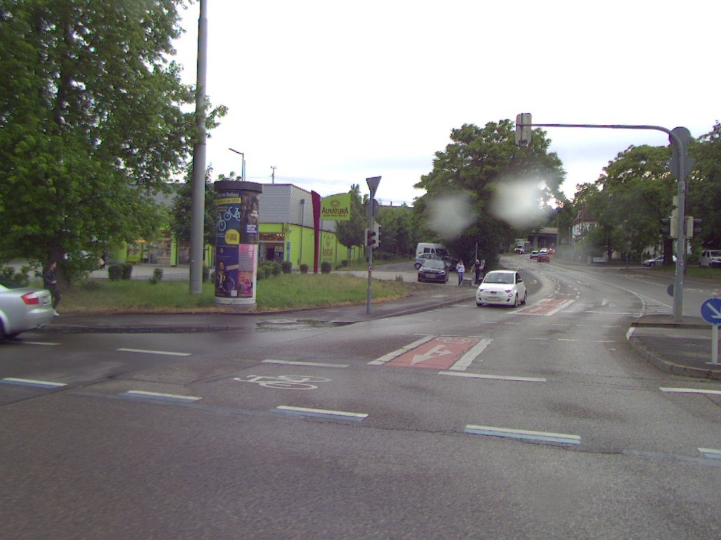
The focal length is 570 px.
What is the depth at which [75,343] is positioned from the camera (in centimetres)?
970

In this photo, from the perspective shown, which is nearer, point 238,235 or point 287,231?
point 238,235

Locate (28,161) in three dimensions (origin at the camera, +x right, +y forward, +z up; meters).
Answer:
(-8.74, 14.75, 2.76)

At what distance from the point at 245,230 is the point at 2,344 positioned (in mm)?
9738

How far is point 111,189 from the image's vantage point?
18.4 meters

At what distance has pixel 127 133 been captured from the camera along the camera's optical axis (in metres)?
19.7

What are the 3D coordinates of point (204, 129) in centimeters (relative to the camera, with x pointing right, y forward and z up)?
(-561, 2029, 487)

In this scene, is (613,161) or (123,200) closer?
(123,200)

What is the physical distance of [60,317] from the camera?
452 inches

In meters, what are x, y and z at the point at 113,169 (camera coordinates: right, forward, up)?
(-8.70, 19.76, 3.39)

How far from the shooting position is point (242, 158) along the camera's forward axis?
40468 mm

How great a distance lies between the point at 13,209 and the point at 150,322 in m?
5.51

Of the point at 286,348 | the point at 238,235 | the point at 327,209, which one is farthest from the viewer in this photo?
the point at 327,209

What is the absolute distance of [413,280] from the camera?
33078mm

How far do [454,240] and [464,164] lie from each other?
277 inches

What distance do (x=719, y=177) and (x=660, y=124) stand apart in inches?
1288

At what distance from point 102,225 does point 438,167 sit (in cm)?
3894

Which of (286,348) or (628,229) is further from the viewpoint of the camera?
(628,229)

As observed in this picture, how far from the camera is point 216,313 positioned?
17036 millimetres

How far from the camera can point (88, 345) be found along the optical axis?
975cm

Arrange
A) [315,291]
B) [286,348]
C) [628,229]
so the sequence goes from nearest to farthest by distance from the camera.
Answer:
[286,348] → [315,291] → [628,229]

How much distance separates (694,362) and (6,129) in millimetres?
16237

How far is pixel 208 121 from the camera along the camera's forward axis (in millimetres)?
21441
